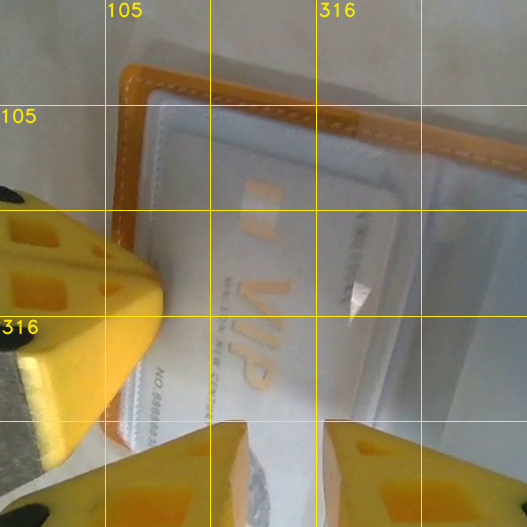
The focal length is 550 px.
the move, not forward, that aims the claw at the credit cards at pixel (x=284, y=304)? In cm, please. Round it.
left by 0 / up by 1
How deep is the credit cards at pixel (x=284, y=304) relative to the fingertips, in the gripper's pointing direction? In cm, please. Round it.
3
